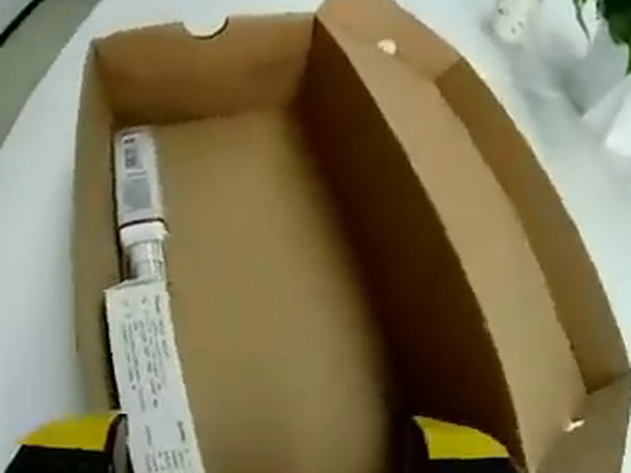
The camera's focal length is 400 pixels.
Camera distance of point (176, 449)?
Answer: about 13.0 centimeters
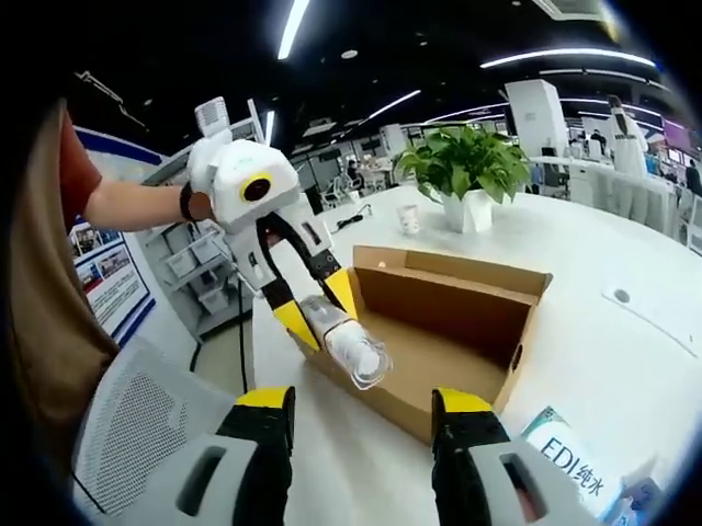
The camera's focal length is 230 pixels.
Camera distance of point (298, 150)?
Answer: about 530.9 centimeters
